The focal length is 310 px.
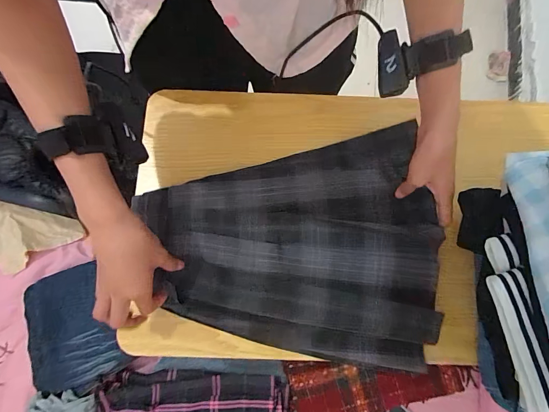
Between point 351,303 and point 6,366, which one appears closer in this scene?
point 351,303

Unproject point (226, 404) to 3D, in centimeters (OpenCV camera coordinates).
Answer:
(-9.7, 40.6, 64.6)

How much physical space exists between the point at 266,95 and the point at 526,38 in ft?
4.74

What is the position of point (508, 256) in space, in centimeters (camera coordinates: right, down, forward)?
(23.5, 5.1, 30.4)

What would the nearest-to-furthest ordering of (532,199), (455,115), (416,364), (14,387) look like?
(532,199)
(455,115)
(416,364)
(14,387)

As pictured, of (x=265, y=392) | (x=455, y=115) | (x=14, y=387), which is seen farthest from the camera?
(x=14, y=387)

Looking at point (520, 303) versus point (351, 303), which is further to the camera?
point (351, 303)

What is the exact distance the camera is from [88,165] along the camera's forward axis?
30.6 centimetres

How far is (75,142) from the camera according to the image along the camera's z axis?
29.4 cm

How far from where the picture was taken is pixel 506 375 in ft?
1.16

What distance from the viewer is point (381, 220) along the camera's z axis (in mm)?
439

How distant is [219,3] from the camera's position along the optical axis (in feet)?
1.22

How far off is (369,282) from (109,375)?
59.9cm

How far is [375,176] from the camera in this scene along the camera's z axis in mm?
446

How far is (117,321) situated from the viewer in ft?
1.19

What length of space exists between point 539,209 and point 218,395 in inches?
25.38

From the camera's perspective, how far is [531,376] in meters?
0.28

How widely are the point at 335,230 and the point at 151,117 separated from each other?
33.4 centimetres

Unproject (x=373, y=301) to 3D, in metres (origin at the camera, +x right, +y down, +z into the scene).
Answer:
(0.136, 0.129, 0.420)

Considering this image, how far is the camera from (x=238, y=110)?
20.27 inches

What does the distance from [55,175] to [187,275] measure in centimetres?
42.7

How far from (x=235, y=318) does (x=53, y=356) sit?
0.51 m

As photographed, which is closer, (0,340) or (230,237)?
(230,237)
